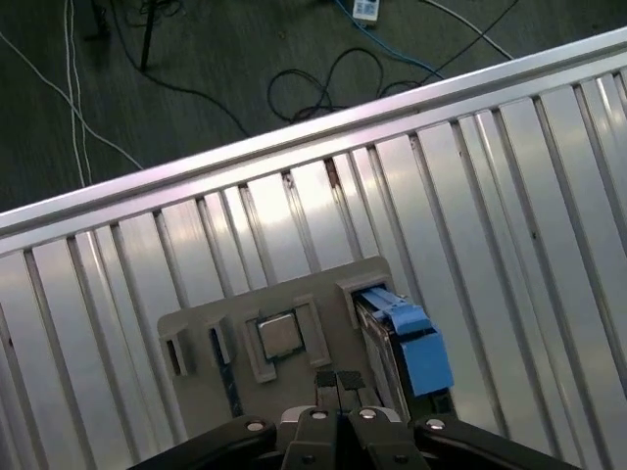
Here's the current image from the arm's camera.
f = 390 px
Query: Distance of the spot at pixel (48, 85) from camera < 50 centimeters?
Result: no
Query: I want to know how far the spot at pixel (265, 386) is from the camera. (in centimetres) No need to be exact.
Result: 33 centimeters
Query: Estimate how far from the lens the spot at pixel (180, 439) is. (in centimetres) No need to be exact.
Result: 34 centimeters
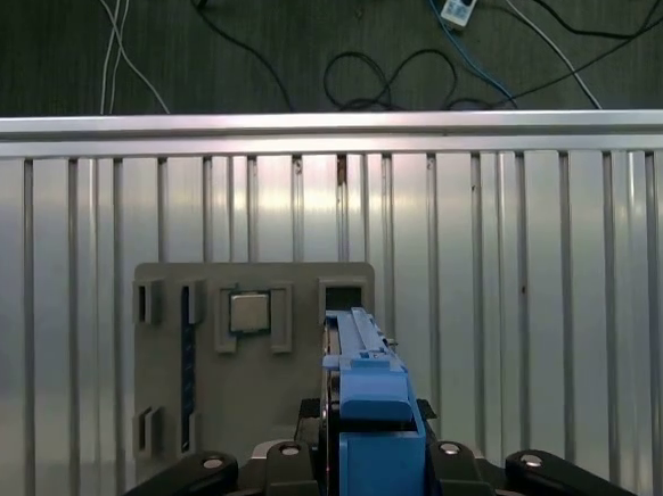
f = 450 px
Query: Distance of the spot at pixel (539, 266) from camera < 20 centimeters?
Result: no
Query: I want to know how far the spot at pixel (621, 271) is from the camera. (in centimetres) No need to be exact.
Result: 40 centimeters
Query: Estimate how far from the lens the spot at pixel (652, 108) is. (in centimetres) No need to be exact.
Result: 126 centimeters
